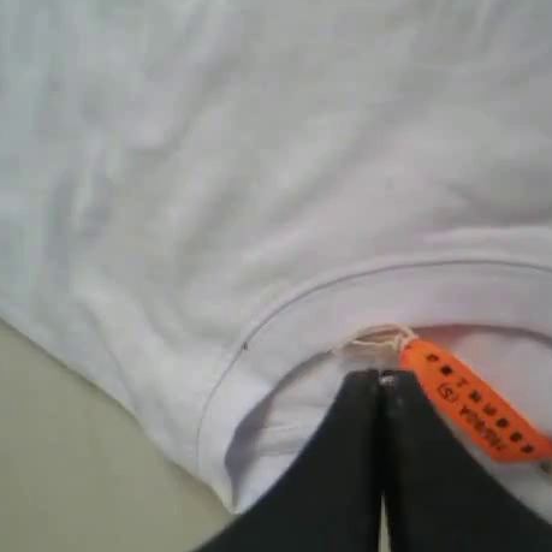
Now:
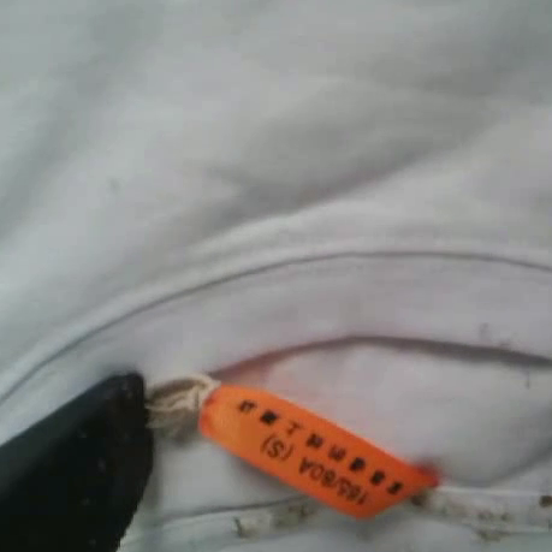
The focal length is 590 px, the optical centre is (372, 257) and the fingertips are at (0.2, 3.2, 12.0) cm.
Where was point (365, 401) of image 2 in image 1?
[521, 382]
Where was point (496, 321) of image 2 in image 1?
out of view
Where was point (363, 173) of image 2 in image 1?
out of view
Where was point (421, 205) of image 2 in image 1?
out of view
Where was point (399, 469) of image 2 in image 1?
[534, 437]
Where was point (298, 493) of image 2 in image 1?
[457, 429]
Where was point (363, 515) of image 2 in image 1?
[499, 460]
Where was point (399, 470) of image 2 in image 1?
[534, 437]
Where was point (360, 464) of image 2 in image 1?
[504, 423]
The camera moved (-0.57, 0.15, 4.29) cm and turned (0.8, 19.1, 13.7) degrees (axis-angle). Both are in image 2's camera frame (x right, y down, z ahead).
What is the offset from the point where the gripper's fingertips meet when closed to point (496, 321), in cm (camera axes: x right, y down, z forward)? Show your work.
In image 1: out of view, so can't triangulate
Depth ~ 11.6 cm
Right of the camera = (x - centre x) * depth / focal length = (496 - 372) * 11.6 / 590 = 2.4 cm
Down from the camera = (y - centre y) * depth / focal length = (321 - 257) * 11.6 / 590 = 1.3 cm
Offset = (right, down, depth) - fingertips = (2.4, 1.3, 11.6) - (0.2, 3.2, 12.0) = (2.2, -1.9, -0.4) cm
Between the fingers? no
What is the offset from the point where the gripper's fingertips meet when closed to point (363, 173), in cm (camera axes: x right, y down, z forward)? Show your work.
In image 1: out of view, so can't triangulate
Depth ~ 10.7 cm
Right of the camera = (x - centre x) * depth / focal length = (363 - 372) * 10.7 / 590 = -0.2 cm
Down from the camera = (y - centre y) * depth / focal length = (173 - 257) * 10.7 / 590 = -1.5 cm
Offset = (right, down, depth) - fingertips = (-0.2, -1.5, 10.7) - (0.2, 3.2, 12.0) = (-0.4, -4.7, -1.3) cm
Between the fingers? no
